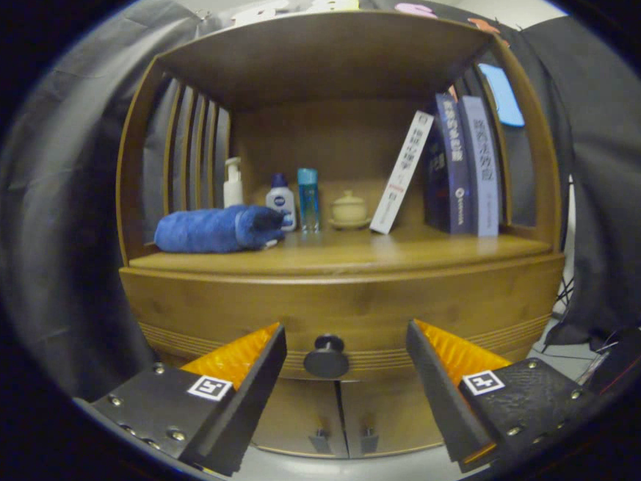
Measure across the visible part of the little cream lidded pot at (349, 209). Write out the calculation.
Actual size: about 6.7 cm
Edge pixels: (331, 210), (367, 210)
Size in the image = 367 - 331 = 36 px
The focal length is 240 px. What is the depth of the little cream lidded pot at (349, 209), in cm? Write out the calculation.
Distance = focal length * actual size / size in the image = 240 * 6.7 / 36 = 44.7 cm
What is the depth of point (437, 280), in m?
0.197
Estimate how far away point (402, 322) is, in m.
0.199
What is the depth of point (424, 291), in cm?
19.8
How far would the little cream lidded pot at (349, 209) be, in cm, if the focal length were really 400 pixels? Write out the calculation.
Distance = focal length * actual size / size in the image = 400 * 6.7 / 36 = 74.4 cm
